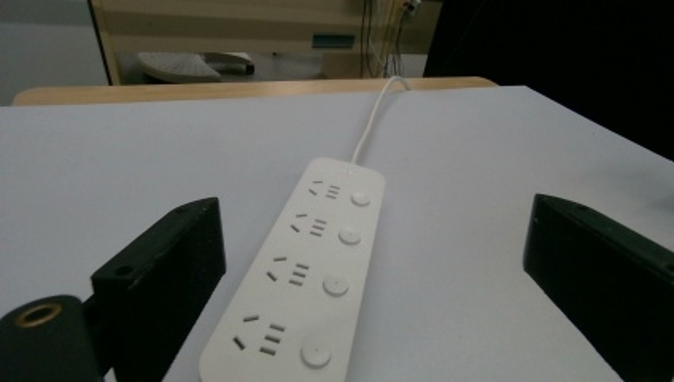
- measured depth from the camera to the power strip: 20.1 cm
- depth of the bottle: not in the image
